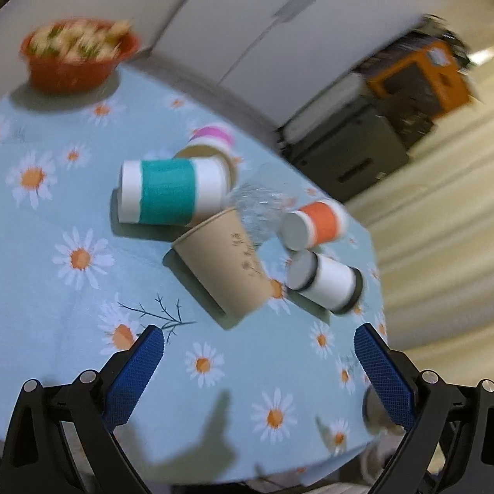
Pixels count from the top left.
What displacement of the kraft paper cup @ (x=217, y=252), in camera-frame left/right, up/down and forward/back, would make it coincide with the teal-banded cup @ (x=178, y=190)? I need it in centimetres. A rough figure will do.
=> 3 left, 5 up and 1 back
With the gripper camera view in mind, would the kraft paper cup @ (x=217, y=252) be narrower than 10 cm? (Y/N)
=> Y
